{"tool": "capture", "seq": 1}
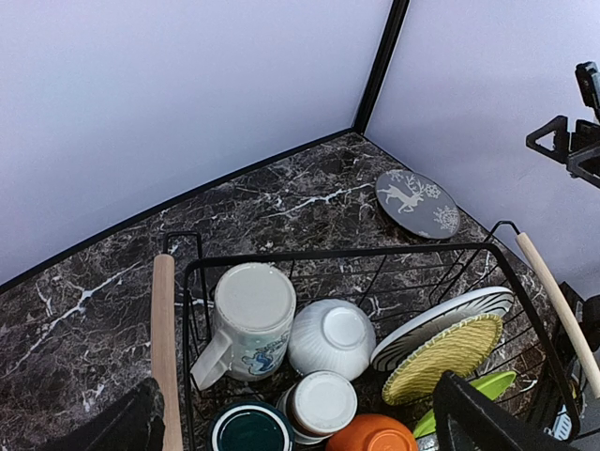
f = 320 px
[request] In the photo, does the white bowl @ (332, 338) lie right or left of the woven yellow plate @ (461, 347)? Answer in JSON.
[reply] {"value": "left"}
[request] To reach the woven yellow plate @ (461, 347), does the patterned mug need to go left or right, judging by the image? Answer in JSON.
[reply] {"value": "right"}
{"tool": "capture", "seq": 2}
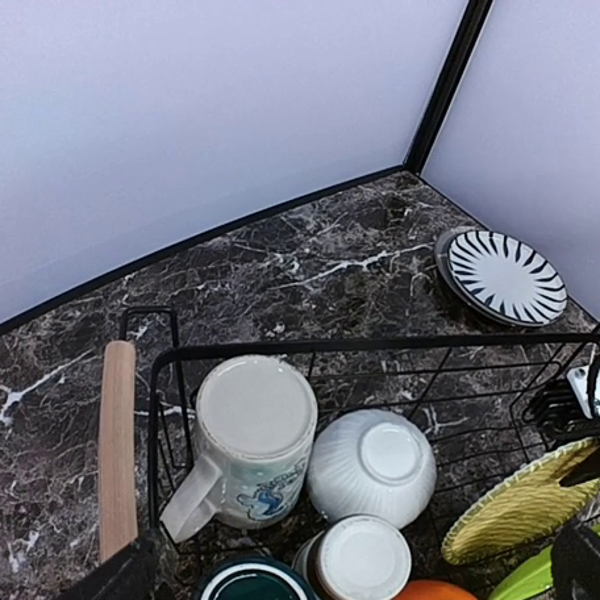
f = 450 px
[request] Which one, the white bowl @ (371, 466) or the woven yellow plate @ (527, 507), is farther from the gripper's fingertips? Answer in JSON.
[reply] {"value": "woven yellow plate"}
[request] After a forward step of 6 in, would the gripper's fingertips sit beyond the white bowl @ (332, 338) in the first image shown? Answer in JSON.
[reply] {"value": false}
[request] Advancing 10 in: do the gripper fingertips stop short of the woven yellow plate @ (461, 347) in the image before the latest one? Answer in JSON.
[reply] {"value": false}
